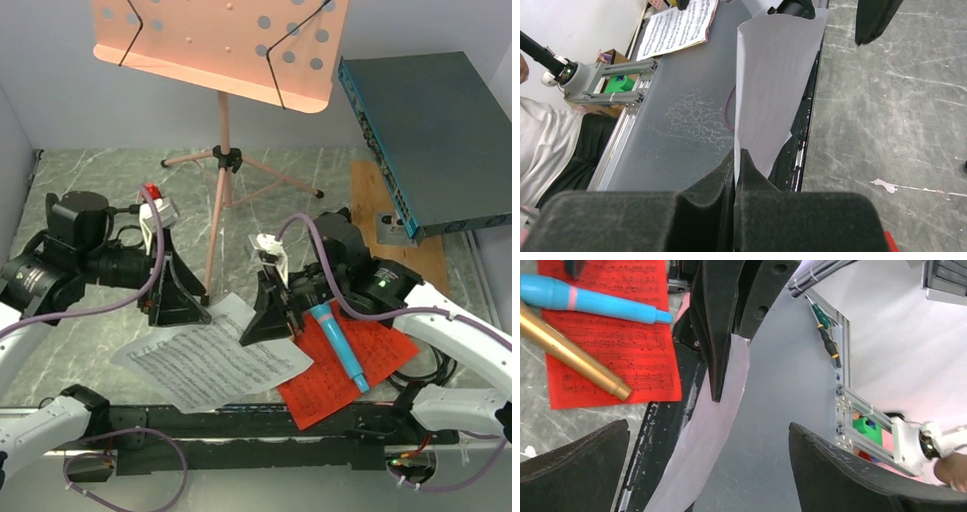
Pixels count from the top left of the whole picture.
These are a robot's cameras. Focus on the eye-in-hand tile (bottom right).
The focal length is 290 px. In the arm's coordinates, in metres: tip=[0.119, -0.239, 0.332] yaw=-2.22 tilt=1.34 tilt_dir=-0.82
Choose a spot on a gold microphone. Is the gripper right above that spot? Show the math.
Gold microphone: pixel (549, 338)
Where the gripper would land: (578, 481)
Error right in the picture ≈ -0.077 m
Error up in the picture ≈ 0.178 m
Picture right, in the arm's axes = (cos(yaw), sin(yaw)) = (cos(-2.22), sin(-2.22)) = (-0.605, -0.797)
Picture up, in the arm's axes = (-sin(yaw), cos(yaw)) = (0.797, -0.605)
Move = error right · picture right + error up · picture up = -0.077 · (-0.605, -0.797) + 0.178 · (0.797, -0.605) = (0.188, -0.046) m
Goal = tip + move = (0.119, -0.239) + (0.188, -0.046) = (0.307, -0.285) m
Length of the move = √(0.188² + (-0.046)²) = 0.194 m
Lined up (within 0.02 m)? 0.194 ≥ 0.02, so no
